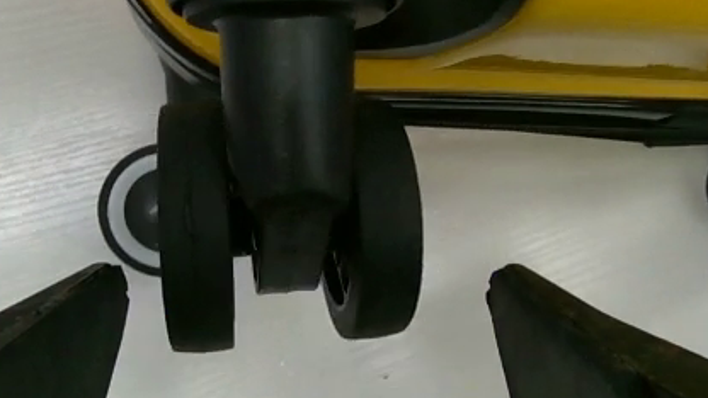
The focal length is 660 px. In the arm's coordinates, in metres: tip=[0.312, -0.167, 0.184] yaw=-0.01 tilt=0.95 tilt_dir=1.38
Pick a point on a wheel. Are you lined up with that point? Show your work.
Wheel: pixel (290, 225)
Going straight down, the gripper lands at: (309, 254)
Gap right in the image ~ -0.009 m
Gap up in the image ~ 0.008 m
Image right, in the arm's axes = (cos(yaw), sin(yaw)) = (cos(-0.01), sin(-0.01)) = (1.000, -0.010)
Image up, in the arm's axes = (-sin(yaw), cos(yaw)) = (0.010, 1.000)
Move = gap right * image right + gap up * image up = -0.009 * (1.000, -0.010) + 0.008 * (0.010, 1.000) = (-0.009, 0.008) m
Target = tip + move = (0.312, -0.167) + (-0.009, 0.008) = (0.303, -0.159) m
Distance to move = sqrt((-0.009)**2 + 0.008**2) = 0.012 m
Lined up (within 0.02 m)? 0.012 < 0.02, so yes
